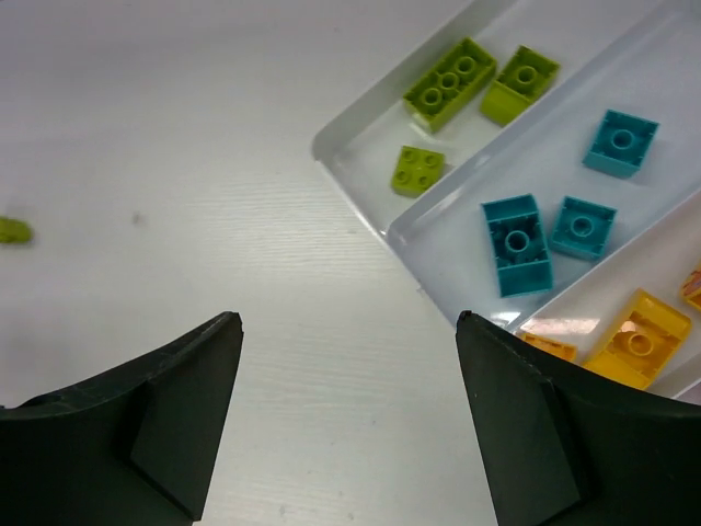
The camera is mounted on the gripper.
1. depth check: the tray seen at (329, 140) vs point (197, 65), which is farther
Point (197, 65).
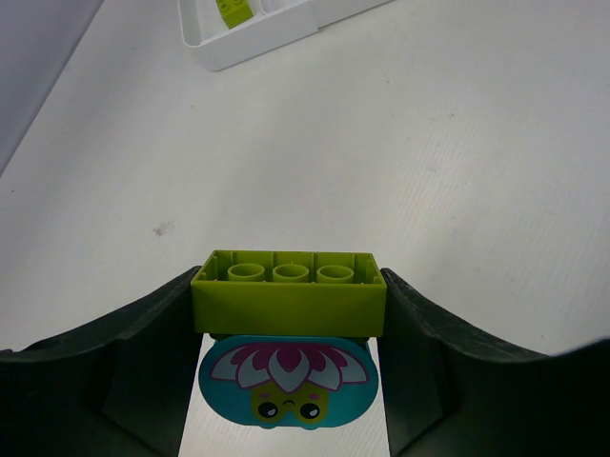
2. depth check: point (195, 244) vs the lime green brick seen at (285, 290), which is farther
Point (195, 244).
